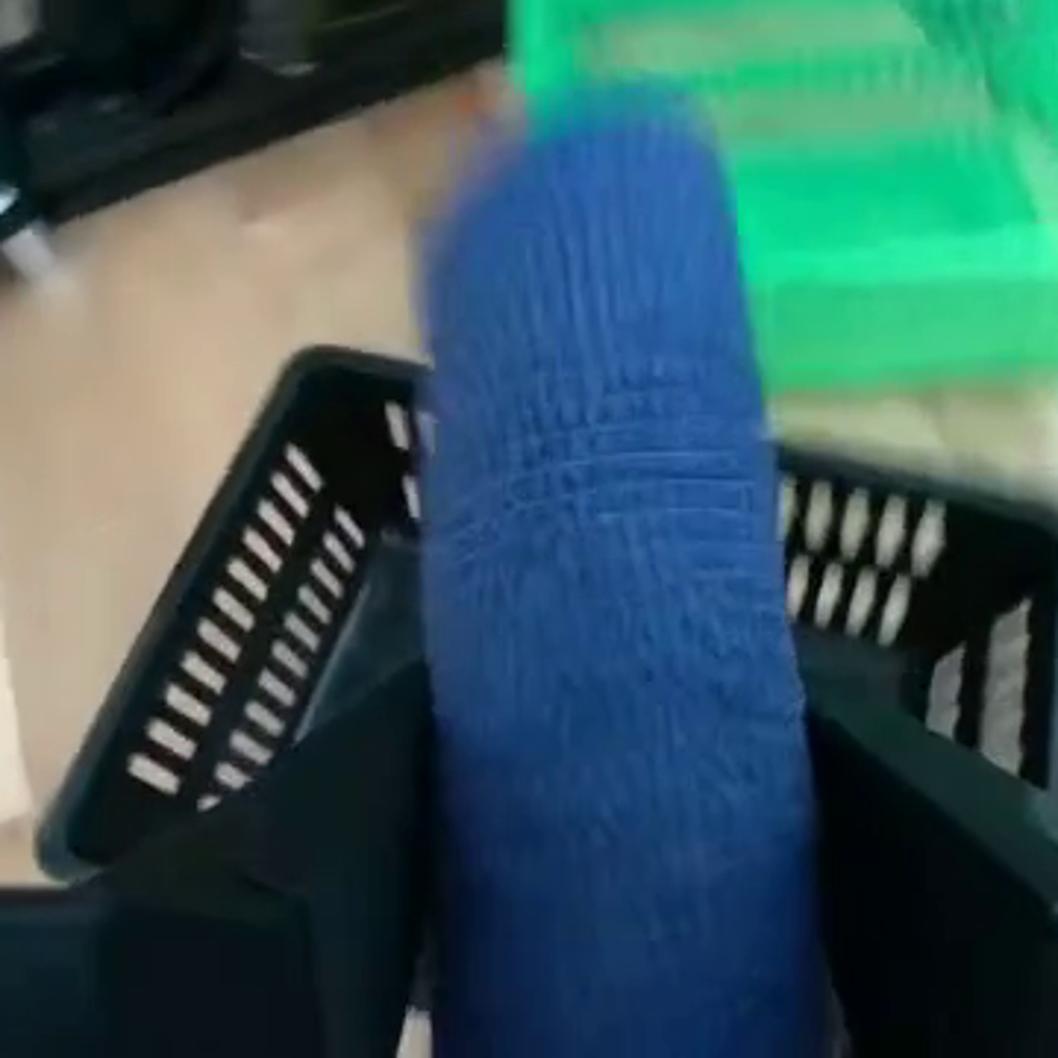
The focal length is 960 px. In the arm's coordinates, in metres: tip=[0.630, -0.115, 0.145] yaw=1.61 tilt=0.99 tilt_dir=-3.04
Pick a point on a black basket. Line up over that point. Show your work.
Black basket: pixel (930, 568)
Going straight down, the gripper lands at: (598, 704)
Offset right in the image ≈ 0.066 m
Offset up in the image ≈ 0.055 m
Image right, in the arm's axes = (cos(yaw), sin(yaw)) = (cos(1.61), sin(1.61)) = (-0.039, 0.999)
Image up, in the arm's axes = (-sin(yaw), cos(yaw)) = (-0.999, -0.039)
Move = offset right × image right + offset up × image up = 0.066 × (-0.039, 0.999) + 0.055 × (-0.999, -0.039) = (-0.058, 0.064) m
Goal = tip + move = (0.630, -0.115) + (-0.058, 0.064) = (0.572, -0.051) m
Distance to move = √((-0.058)² + 0.064²) = 0.086 m
Lined up already (within 0.02 m)? 0.086 ≥ 0.02, so no
